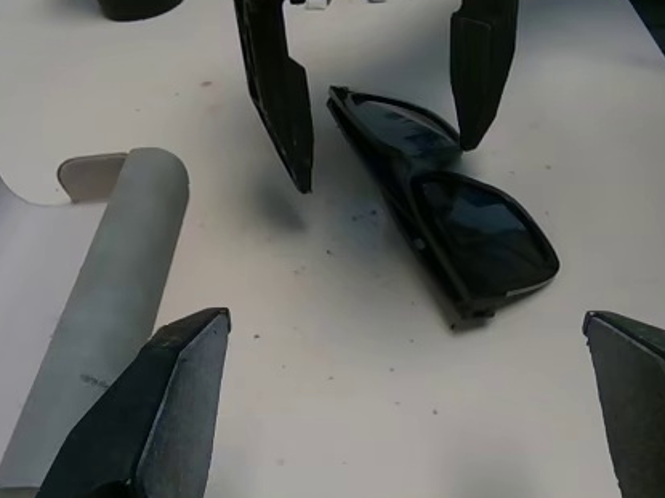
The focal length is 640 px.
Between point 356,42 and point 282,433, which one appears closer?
point 282,433

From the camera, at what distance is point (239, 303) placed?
227 millimetres

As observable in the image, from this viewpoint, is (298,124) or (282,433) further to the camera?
(298,124)

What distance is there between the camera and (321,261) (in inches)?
9.32

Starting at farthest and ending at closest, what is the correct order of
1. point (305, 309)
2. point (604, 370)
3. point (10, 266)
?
point (10, 266) → point (305, 309) → point (604, 370)

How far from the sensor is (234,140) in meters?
0.31

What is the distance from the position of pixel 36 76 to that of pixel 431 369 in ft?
1.05

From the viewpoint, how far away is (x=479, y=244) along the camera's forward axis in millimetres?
217

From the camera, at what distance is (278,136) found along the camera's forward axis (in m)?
0.23

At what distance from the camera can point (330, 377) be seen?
0.20 metres

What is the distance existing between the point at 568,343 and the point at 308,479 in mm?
90

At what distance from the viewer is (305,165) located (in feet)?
0.77

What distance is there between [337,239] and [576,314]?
0.09 m

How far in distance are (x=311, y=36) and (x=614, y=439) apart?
32.3cm

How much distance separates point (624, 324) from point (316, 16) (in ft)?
1.10

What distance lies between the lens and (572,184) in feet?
0.81

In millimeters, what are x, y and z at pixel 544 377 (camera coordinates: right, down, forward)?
(64, 39, 187)

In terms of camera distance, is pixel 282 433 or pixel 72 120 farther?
pixel 72 120

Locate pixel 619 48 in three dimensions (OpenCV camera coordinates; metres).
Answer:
(0.147, -0.103, 0.319)

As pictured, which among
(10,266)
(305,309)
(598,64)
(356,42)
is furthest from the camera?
(356,42)

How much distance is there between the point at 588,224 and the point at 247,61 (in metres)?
0.14

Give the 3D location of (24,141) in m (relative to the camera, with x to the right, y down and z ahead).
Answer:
(-0.160, -0.056, 0.331)

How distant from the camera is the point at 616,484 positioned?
16.0 cm
